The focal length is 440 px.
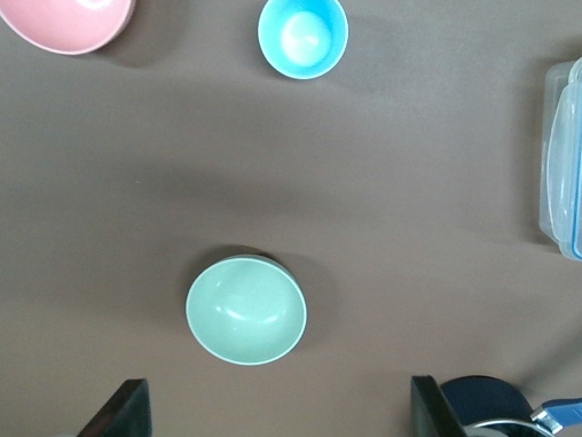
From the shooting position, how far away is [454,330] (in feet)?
1.79

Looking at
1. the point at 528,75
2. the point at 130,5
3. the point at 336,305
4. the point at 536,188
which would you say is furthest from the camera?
the point at 336,305

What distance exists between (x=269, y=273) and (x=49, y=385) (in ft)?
1.16

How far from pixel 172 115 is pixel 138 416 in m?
0.40

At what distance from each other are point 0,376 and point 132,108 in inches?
16.49

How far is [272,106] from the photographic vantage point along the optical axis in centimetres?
47.6

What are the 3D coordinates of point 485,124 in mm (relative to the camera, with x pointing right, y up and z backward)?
(209, 101, -466)

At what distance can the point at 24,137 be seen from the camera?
0.51 meters

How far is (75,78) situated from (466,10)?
0.41 metres

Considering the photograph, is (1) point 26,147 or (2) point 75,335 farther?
(2) point 75,335

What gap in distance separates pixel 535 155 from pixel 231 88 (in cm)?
33.7

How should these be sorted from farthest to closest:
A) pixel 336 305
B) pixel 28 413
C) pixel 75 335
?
pixel 28 413 → pixel 75 335 → pixel 336 305

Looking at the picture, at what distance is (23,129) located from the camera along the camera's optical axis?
503 millimetres

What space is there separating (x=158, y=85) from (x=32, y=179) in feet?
0.62

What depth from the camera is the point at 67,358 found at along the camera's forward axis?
596 millimetres

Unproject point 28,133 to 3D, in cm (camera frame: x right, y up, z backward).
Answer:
(-29.2, 9.4, -50.4)

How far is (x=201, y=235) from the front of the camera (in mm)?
529

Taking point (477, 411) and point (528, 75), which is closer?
point (528, 75)

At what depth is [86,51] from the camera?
17.03 inches

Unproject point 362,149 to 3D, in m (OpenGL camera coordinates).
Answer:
(0.079, 0.075, -0.484)

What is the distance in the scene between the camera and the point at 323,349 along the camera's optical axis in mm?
567

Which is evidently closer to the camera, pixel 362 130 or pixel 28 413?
pixel 362 130

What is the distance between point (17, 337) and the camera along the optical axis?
59.0cm
